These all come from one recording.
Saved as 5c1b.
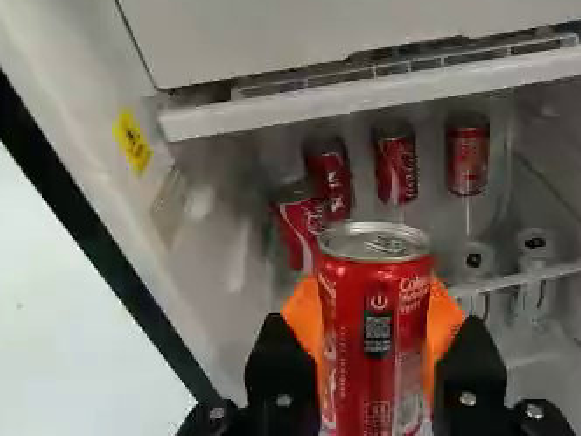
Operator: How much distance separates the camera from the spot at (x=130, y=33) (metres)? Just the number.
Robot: 0.276
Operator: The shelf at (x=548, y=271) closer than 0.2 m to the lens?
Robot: No
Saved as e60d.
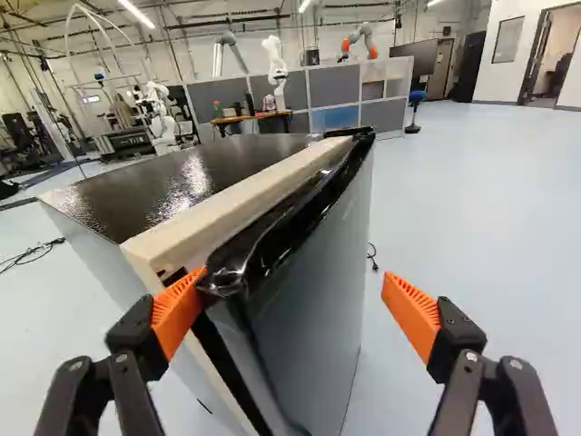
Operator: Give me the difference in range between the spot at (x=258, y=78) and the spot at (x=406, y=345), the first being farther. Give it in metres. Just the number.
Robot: 2.067
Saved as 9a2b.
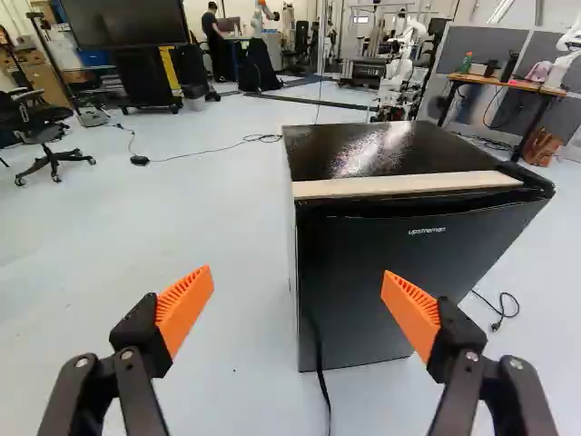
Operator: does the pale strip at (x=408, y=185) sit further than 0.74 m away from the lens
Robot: No
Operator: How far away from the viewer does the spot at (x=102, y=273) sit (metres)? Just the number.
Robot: 1.155
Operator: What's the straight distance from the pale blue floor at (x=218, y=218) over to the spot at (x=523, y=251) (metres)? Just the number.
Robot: 2.008
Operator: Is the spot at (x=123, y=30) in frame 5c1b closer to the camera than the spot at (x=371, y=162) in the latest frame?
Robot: Yes
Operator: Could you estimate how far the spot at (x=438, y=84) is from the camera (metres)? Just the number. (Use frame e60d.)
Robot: 7.186
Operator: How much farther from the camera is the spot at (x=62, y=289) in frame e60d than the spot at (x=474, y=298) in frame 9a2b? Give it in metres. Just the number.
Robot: 0.241
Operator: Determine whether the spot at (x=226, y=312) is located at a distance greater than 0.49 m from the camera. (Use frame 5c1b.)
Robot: No
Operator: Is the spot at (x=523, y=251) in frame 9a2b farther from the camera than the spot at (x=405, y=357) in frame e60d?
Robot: Yes
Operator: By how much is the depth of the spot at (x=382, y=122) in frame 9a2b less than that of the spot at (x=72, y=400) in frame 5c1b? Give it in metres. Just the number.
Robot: 0.252
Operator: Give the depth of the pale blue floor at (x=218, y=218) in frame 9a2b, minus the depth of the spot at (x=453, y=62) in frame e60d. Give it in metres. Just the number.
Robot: -5.291
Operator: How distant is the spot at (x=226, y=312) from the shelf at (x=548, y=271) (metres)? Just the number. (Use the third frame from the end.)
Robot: 0.339
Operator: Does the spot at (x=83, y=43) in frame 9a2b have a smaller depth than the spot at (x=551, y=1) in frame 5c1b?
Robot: No
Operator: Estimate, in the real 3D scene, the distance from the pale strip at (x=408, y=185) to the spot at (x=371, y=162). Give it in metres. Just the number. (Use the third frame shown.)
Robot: 0.101
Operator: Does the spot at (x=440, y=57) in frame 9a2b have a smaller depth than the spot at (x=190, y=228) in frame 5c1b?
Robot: No
